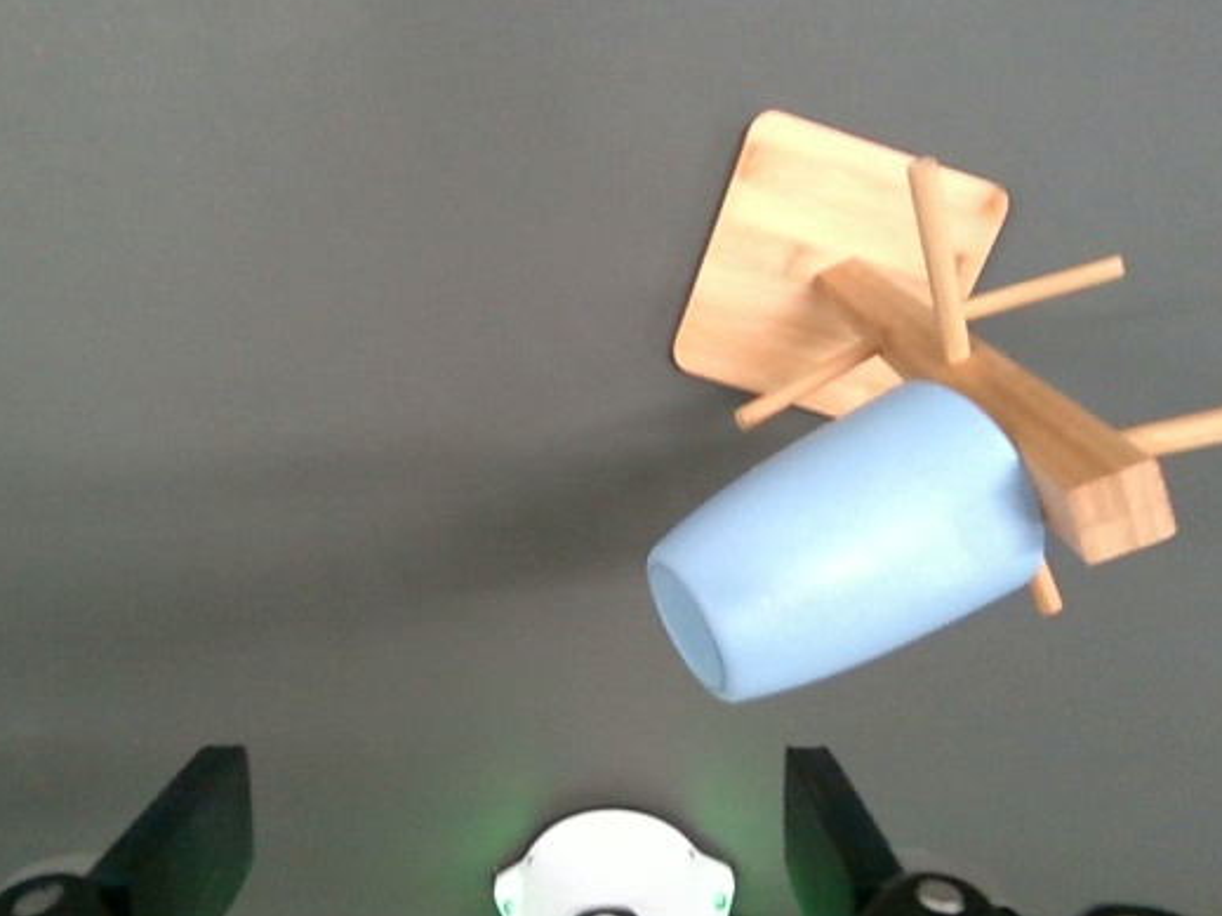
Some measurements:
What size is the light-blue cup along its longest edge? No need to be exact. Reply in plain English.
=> It's 0.12 m long.
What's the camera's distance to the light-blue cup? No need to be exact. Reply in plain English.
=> It's roughly 0.26 m from the lens.
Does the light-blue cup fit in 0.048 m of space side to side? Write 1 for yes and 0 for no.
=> 0
